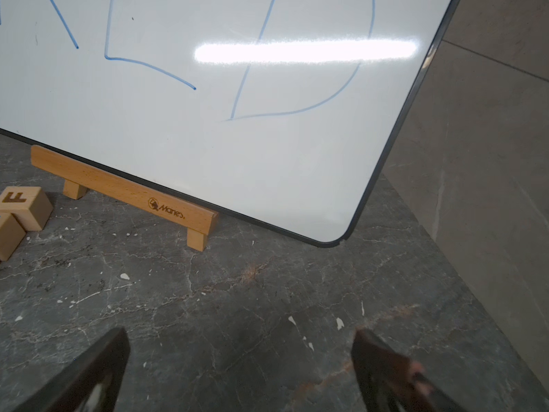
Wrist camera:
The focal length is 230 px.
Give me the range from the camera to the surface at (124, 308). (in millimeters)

Close to 182 millimeters.

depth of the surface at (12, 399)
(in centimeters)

Roughly 12.9 centimeters from the viewpoint.

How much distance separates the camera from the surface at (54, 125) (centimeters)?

About 19.7 centimeters from the camera.

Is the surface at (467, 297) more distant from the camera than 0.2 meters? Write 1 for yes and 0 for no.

1

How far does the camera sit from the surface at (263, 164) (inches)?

Somewhere near 8.2 inches.

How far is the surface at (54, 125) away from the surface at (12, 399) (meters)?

Roughly 0.207 meters.

